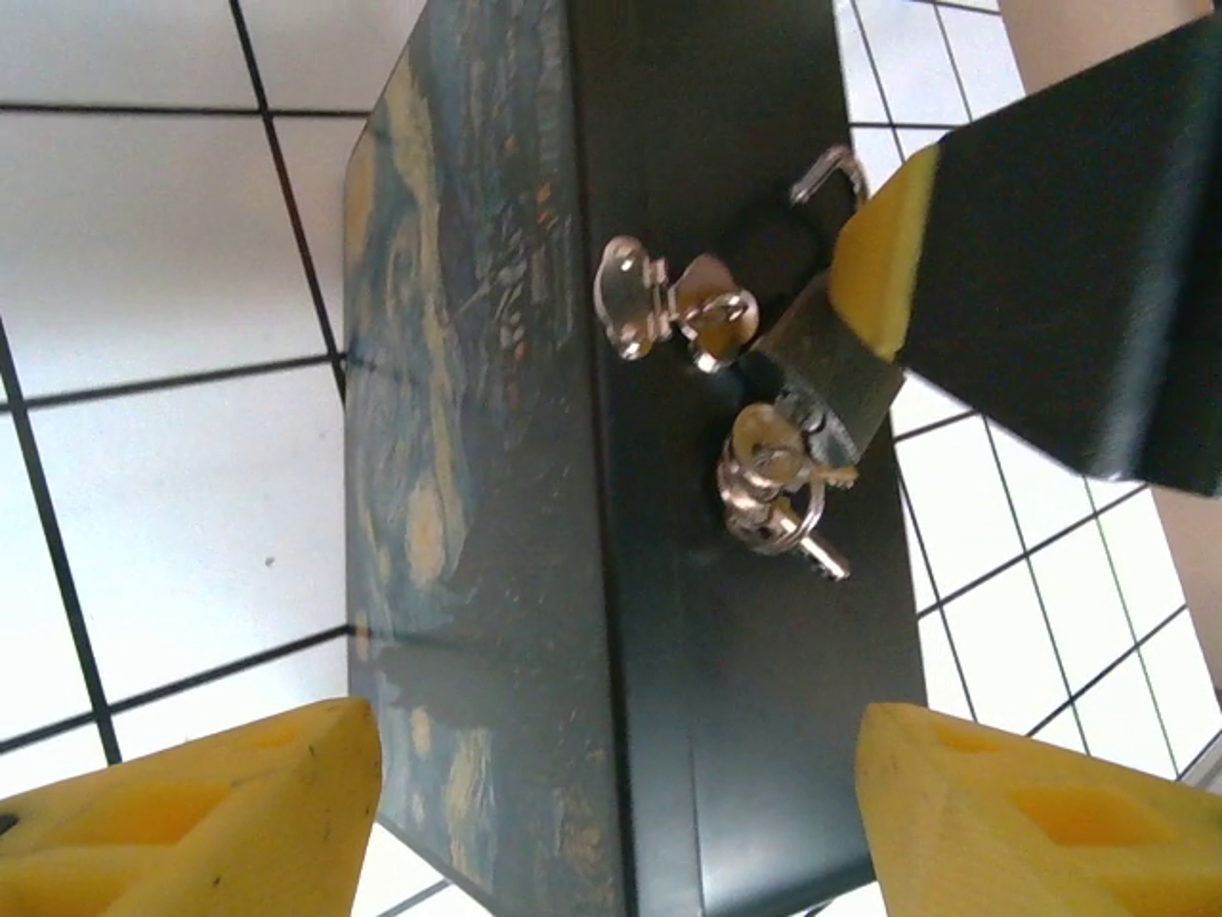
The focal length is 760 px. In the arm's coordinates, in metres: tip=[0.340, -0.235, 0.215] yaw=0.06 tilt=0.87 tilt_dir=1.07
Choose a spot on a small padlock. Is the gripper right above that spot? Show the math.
Small padlock: at (833, 375)
Where the gripper would land: (302, 679)
Error right in the image: about 0.059 m
Error up in the image: about 0.064 m
Image right, in the arm's axes = (cos(yaw), sin(yaw)) = (cos(0.06), sin(0.06)) = (0.998, 0.060)
Image up, in the arm's axes = (-sin(yaw), cos(yaw)) = (-0.060, 0.998)
Move = error right * image right + error up * image up = 0.059 * (0.998, 0.060) + 0.064 * (-0.060, 0.998) = (0.055, 0.067) m
Goal = tip + move = (0.340, -0.235) + (0.055, 0.067) = (0.395, -0.168) m
Length of the move = sqrt(0.055^2 + 0.067^2) = 0.087 m
Lined up (within 0.02 m)? 0.087 >= 0.02, so no
